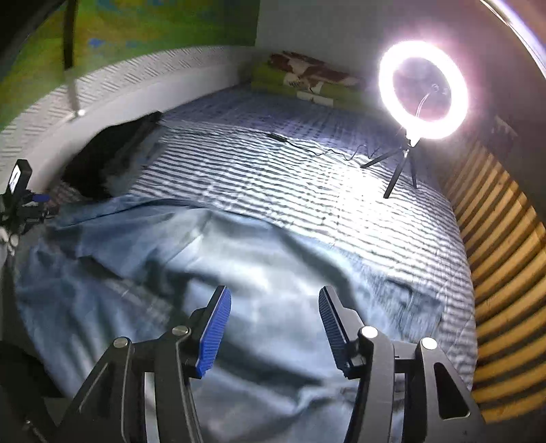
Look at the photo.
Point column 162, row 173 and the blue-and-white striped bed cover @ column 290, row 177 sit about 13.2 in from each other.
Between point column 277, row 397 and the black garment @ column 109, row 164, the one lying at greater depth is the black garment @ column 109, row 164.
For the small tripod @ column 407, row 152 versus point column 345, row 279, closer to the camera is point column 345, row 279.
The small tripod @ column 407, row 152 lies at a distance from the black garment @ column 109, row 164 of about 30.6 in.
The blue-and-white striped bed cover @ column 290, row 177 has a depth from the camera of 19.2 in.
